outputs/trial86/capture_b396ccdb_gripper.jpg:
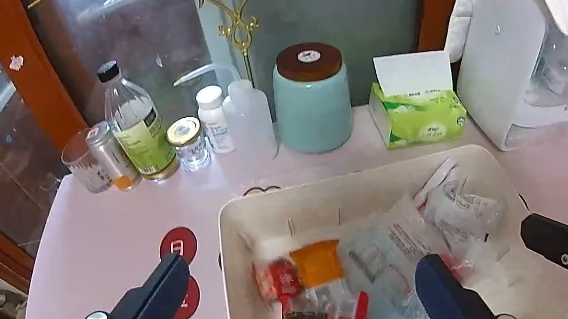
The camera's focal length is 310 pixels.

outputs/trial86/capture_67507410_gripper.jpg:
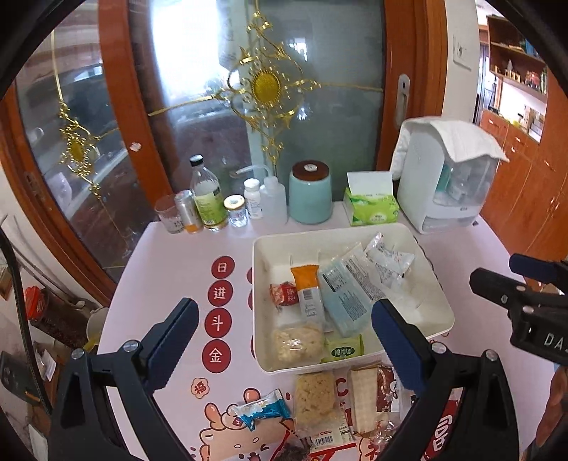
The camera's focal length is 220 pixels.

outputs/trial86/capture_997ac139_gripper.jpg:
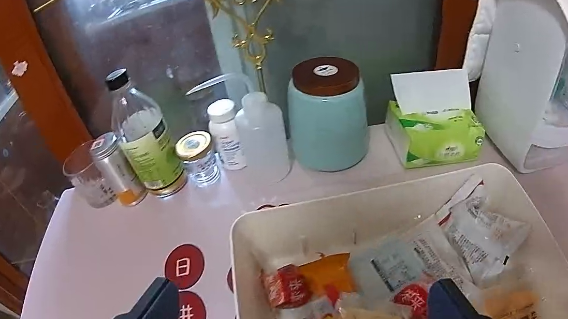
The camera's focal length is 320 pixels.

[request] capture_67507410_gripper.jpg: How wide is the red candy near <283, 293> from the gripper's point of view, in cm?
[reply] 4.8 centimeters
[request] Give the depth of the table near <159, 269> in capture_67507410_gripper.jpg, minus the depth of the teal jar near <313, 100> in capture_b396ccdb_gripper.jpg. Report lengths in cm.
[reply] 10.0 centimeters
